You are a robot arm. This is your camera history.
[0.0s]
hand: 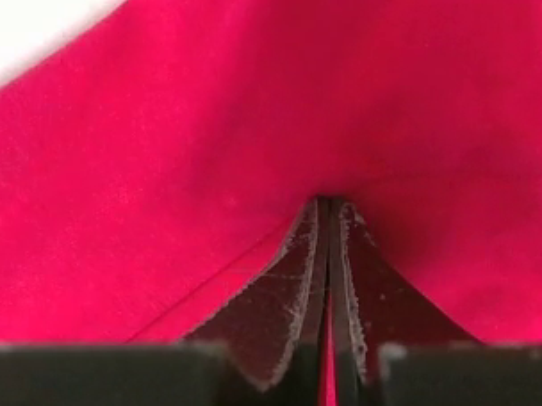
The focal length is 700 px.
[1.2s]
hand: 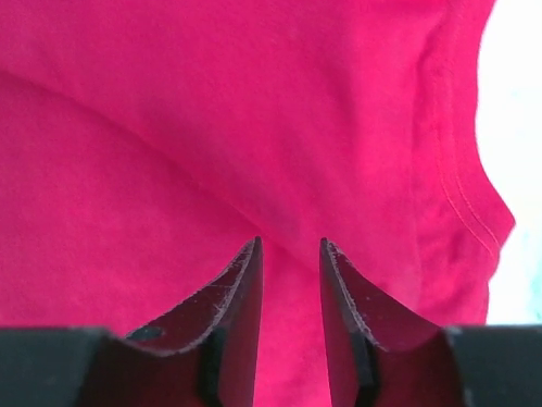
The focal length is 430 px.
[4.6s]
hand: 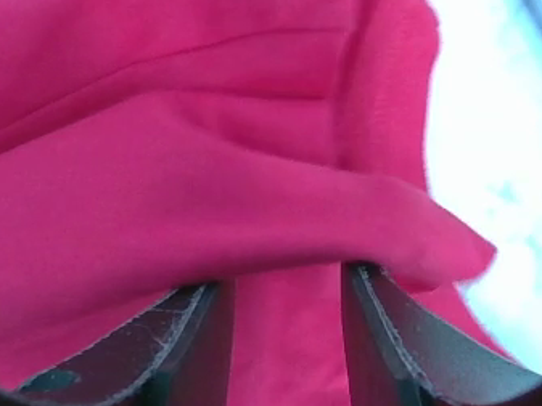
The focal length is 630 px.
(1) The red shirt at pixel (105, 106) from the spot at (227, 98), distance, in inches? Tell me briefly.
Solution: Just about 1.2 inches.
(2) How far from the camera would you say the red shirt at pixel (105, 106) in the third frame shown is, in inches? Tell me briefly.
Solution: 6.2 inches from the camera.
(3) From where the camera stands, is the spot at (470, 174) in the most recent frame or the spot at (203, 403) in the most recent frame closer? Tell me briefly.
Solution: The spot at (203, 403) in the most recent frame is in front.
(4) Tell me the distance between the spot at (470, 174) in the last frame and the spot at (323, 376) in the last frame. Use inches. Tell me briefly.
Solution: Around 3.3 inches.
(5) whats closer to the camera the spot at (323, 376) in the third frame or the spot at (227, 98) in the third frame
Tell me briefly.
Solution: The spot at (227, 98) in the third frame sits closer.
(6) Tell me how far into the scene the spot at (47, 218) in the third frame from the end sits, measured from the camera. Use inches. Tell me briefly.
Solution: Around 6.3 inches.
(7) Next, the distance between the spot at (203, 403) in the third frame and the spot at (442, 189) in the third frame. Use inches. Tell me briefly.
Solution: approx 5.1 inches
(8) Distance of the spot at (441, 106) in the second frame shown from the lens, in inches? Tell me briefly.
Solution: It's about 8.2 inches away.
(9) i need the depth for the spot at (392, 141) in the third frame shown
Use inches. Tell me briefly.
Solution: 7.3 inches or so.
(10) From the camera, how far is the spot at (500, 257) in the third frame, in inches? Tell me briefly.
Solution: Estimated at 8.6 inches.
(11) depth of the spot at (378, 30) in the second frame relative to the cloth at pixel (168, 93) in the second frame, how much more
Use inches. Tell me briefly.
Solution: About 1.0 inches further away.
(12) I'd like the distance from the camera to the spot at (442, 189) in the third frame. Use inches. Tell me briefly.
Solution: Estimated at 8.1 inches.
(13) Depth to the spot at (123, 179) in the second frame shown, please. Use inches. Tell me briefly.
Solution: About 6.4 inches from the camera.
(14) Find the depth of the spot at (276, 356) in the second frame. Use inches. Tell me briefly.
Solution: 7.9 inches, roughly.
